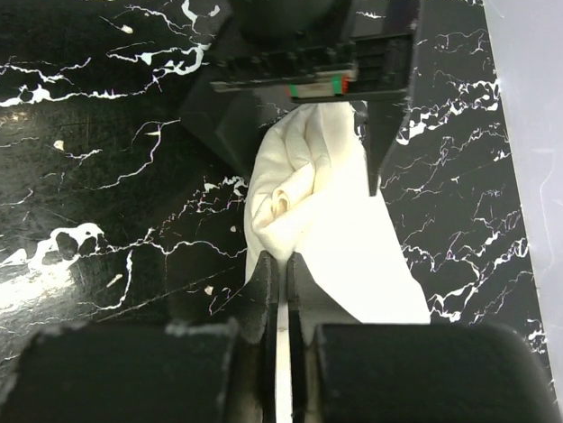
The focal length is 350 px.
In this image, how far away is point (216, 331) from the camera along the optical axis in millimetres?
34

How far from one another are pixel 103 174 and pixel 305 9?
0.159 m

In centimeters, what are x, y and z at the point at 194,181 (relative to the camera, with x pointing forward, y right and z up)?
(25.8, -6.3, 2.2)

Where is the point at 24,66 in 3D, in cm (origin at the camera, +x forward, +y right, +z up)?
(21.0, -15.2, 8.6)

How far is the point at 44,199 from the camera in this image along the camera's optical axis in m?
0.214

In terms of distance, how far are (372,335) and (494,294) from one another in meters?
0.499

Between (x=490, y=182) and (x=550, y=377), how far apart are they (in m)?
0.325

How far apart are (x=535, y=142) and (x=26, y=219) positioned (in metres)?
0.544

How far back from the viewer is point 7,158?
0.205 meters

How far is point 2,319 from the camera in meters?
0.202

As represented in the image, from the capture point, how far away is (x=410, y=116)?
0.374 metres

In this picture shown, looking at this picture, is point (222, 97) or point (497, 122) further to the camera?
point (497, 122)

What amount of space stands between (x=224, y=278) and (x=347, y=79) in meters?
0.167

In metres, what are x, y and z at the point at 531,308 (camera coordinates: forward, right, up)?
(0.490, 0.358, -0.139)

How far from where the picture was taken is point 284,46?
178 millimetres

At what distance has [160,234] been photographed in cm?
24.6

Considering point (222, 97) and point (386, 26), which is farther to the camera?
point (222, 97)

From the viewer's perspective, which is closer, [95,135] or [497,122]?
[95,135]

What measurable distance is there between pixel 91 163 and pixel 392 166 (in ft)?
0.884

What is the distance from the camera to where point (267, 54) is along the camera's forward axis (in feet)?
0.591

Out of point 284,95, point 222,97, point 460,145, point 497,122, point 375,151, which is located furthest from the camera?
point 497,122

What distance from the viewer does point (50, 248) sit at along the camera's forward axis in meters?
0.214

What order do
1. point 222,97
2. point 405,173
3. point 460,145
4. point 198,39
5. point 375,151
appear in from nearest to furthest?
point 375,151 < point 222,97 < point 198,39 < point 405,173 < point 460,145
